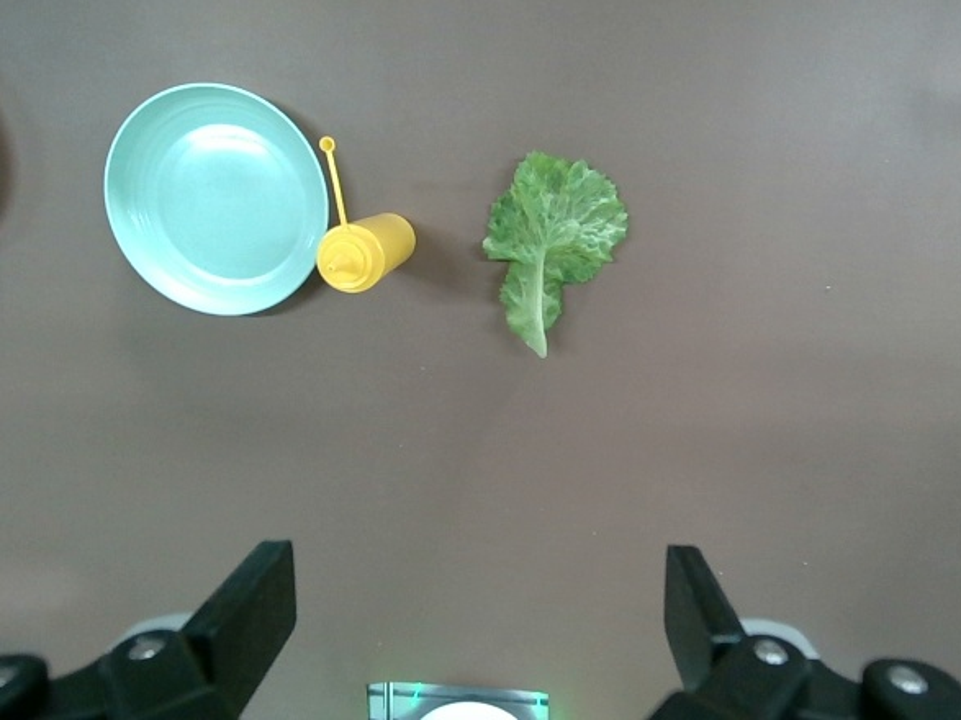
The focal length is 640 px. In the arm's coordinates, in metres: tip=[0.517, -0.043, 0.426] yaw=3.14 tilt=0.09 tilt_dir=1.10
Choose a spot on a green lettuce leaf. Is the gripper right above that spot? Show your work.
Green lettuce leaf: at (559, 221)
Going straight down, the gripper lands at: (529, 308)
Error right in the picture ≈ 0.026 m
Error up in the picture ≈ 0.074 m
Picture right, in the arm's axes = (cos(yaw), sin(yaw)) = (cos(3.14), sin(3.14)) = (-1.000, 0.002)
Picture up, in the arm's axes = (-sin(yaw), cos(yaw)) = (-0.002, -1.000)
Move = error right · picture right + error up · picture up = 0.026 · (-1.000, 0.002) + 0.074 · (-0.002, -1.000) = (-0.026, -0.074) m
Goal = tip + move = (0.517, -0.043) + (-0.026, -0.074) = (0.491, -0.117) m
Distance to move = √((-0.026)² + (-0.074)²) = 0.078 m
Lined up (within 0.02 m)? 0.078 ≥ 0.02, so no
